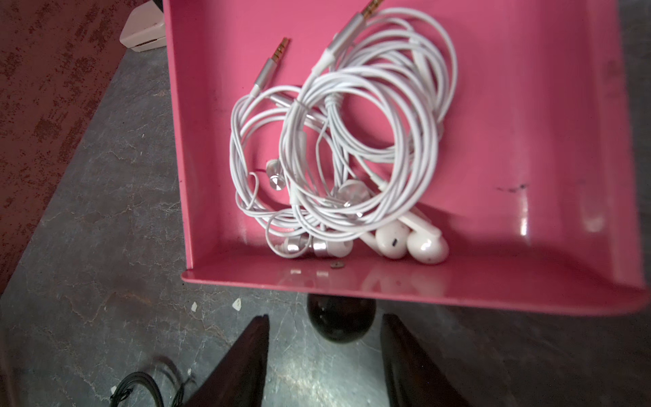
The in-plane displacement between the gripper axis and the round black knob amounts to 0.9 centimeters right and 0.1 centimeters up.
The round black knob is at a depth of 9.9 centimeters.
